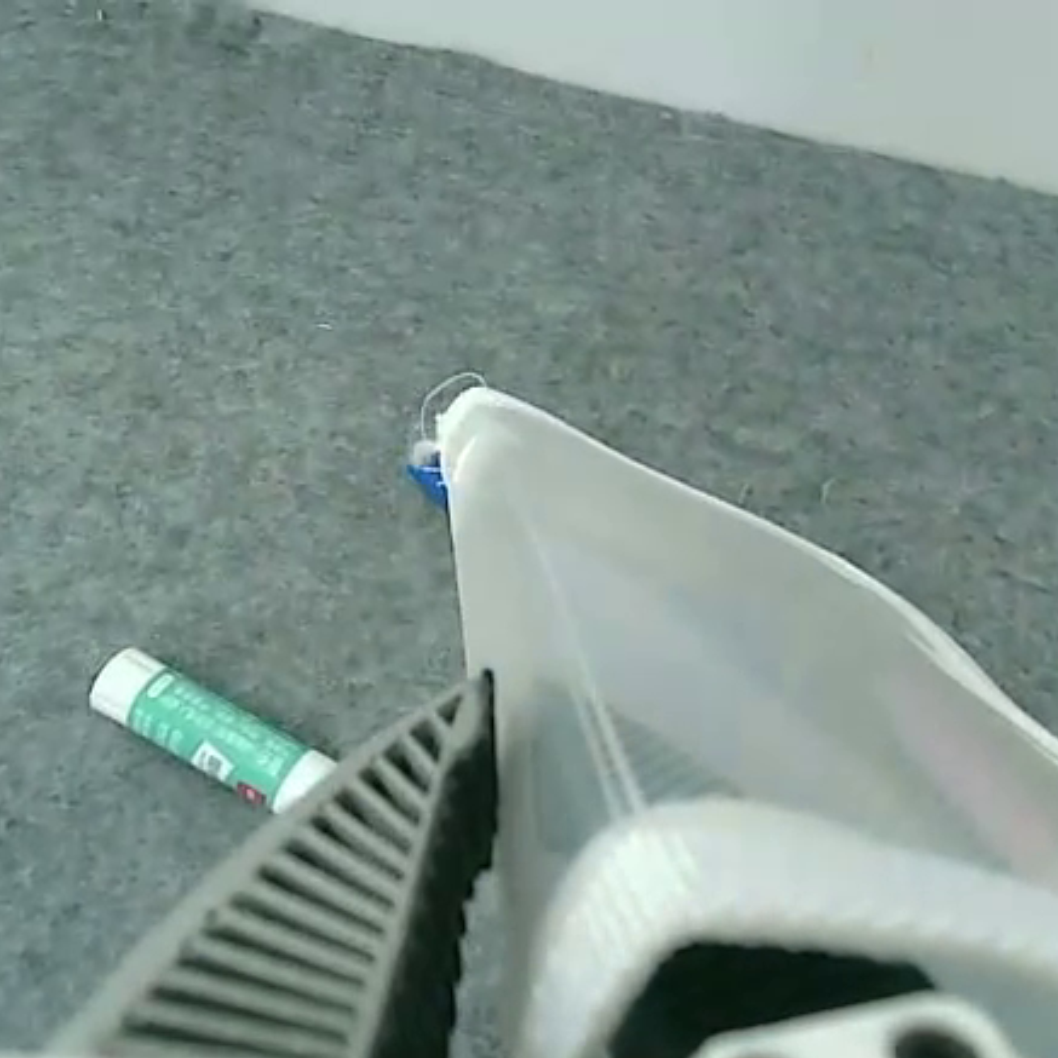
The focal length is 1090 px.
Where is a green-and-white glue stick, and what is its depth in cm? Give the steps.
Location: (214, 727)
Edges: (189, 766), (226, 701)
Size in the image = sqrt((226 - 189)^2 + (766 - 701)^2) = 75 px
Actual size: about 2.1 cm
Depth = focal length * actual size / size in the image = 1090 * 2.1 / 75 = 30.5 cm
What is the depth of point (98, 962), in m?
0.293
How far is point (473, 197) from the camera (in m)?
0.434
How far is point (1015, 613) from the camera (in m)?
0.383
